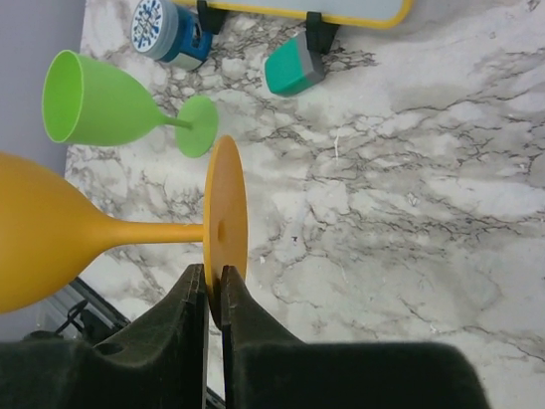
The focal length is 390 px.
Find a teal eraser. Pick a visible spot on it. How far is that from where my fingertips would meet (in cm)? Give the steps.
Where the fingertips would meet: pixel (214, 275), depth ≈ 14.9 cm
Teal eraser: pixel (293, 69), depth ≈ 35.2 cm
Ahead = object depth - fingertip depth = 35.2 - 14.9 = 20.3 cm
Right of the fingertips ≈ 6.4 cm
Down from the fingertips ≈ -15.9 cm
Total distance = √(ahead² + right² + down²) = √(20.3² + 6.4² + (-15.9)²) = 26.6 cm
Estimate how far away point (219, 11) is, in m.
0.42
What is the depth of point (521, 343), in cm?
25.9
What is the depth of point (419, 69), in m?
0.30
